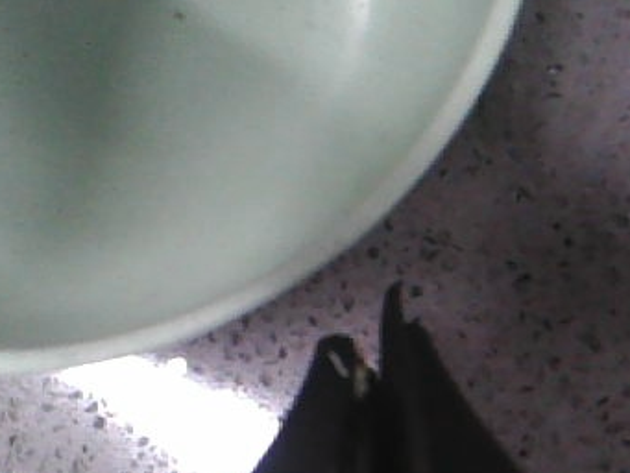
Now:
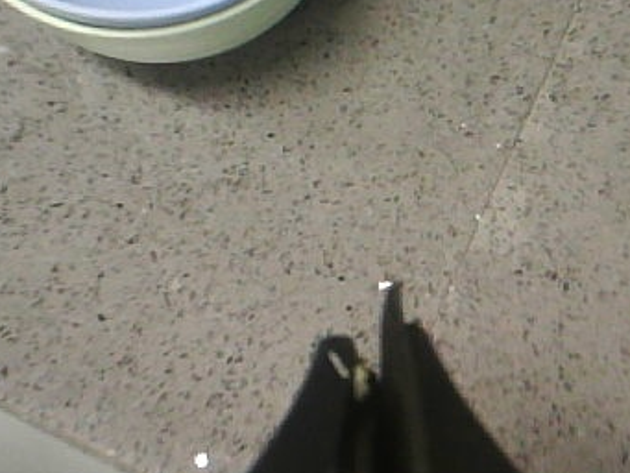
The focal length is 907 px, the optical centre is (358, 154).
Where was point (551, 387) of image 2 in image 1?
out of view
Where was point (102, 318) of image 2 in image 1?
out of view
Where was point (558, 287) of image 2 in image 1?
out of view
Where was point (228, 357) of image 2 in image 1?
out of view
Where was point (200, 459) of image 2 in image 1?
out of view
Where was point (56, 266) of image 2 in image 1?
out of view
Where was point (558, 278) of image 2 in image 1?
out of view
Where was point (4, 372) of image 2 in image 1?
out of view
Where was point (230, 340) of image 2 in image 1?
out of view
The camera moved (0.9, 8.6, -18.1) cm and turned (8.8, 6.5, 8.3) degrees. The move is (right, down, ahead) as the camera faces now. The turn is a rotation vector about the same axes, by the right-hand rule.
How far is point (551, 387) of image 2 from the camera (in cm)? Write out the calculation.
In image 1: out of view, so can't triangulate
Depth ≈ 28.7 cm
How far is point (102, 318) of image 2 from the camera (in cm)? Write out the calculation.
In image 1: out of view, so can't triangulate
Depth ≈ 30.2 cm
